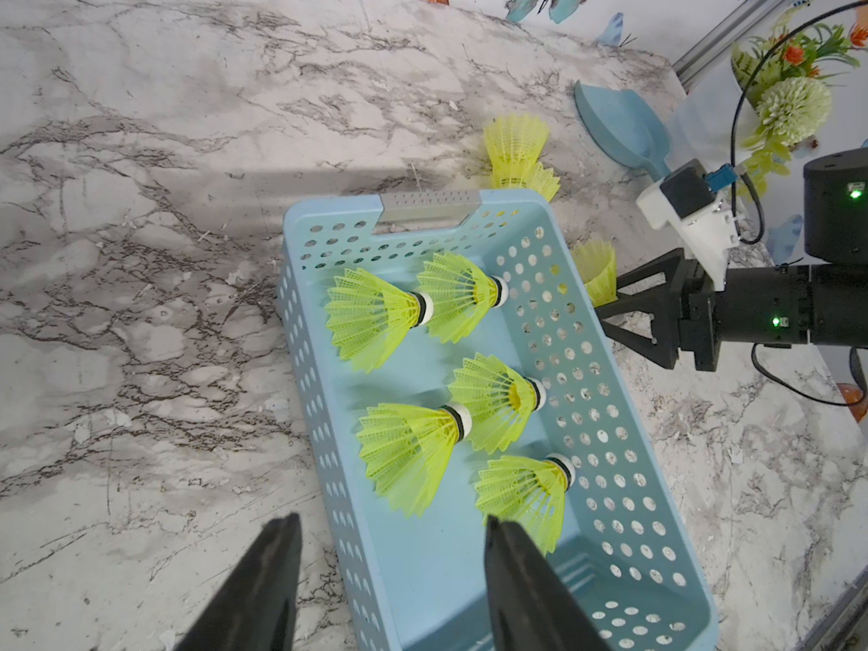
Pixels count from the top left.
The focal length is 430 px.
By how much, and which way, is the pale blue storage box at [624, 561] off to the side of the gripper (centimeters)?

16.4 centimeters to the right

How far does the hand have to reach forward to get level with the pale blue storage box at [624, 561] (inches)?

5.0 inches

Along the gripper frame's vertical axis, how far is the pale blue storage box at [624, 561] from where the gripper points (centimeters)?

20.4 centimeters down

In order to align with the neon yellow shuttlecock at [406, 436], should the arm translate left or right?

right

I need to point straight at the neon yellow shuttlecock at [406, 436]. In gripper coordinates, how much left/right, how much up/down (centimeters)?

1.1 centimeters to the right, then 10.3 centimeters down

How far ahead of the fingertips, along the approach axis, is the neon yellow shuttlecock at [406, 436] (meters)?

0.135 meters

